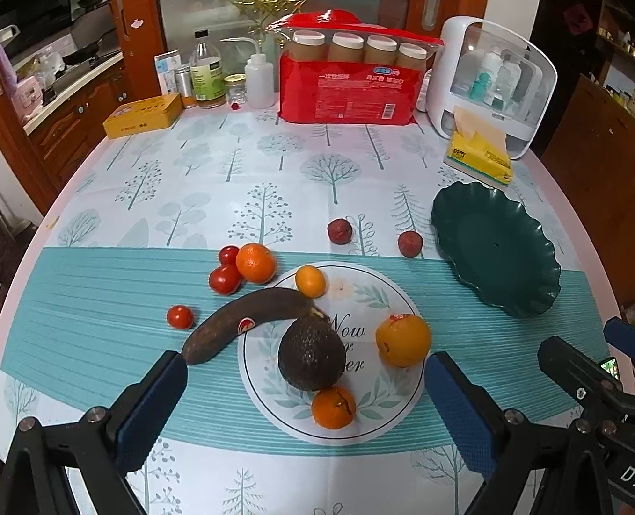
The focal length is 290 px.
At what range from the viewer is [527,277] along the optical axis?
34.2cm

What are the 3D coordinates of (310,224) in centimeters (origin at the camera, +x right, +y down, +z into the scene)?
(-1.0, -4.3, 37.5)

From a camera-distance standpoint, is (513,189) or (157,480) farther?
(513,189)

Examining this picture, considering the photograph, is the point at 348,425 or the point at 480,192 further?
the point at 480,192

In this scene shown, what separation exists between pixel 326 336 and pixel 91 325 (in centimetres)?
28.7

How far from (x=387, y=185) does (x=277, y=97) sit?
0.37m

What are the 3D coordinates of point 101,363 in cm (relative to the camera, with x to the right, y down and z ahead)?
(-24.5, 11.8, 24.2)

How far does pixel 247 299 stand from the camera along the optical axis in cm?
27.5

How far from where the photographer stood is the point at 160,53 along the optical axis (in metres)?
0.51

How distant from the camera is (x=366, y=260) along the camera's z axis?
0.35 meters

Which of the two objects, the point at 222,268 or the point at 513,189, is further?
the point at 513,189

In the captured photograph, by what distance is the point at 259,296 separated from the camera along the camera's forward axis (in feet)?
0.92

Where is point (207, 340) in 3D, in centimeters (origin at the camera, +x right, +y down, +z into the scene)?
(-10.4, 7.9, 25.0)

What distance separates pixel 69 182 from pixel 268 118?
45.2cm

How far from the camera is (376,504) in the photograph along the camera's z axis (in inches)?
7.45

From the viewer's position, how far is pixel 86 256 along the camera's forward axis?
1.061ft

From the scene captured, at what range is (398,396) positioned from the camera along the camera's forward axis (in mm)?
255

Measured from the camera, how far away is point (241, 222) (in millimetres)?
371

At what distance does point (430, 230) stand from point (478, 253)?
77mm

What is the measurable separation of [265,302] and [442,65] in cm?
56.5

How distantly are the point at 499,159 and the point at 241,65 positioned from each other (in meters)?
0.57

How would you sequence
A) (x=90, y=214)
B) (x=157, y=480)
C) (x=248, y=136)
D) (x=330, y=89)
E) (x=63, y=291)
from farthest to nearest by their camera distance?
(x=248, y=136) > (x=330, y=89) > (x=90, y=214) > (x=63, y=291) > (x=157, y=480)

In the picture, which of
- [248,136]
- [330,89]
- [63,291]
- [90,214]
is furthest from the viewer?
[248,136]
